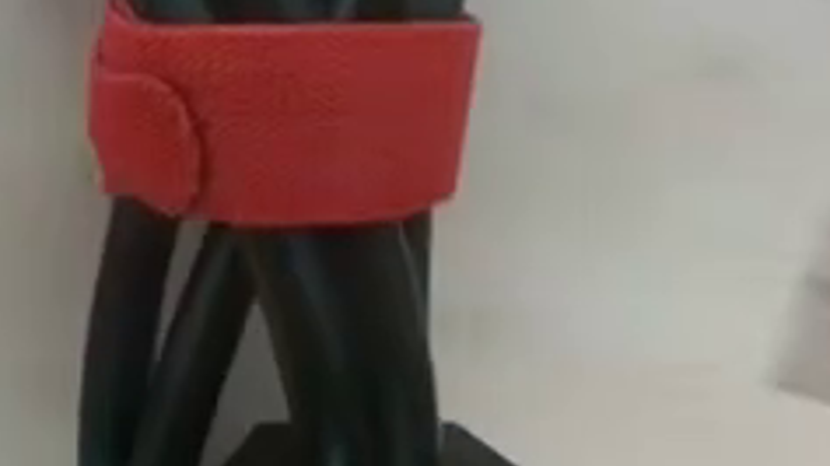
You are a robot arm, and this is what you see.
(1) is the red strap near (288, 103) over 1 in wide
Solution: no
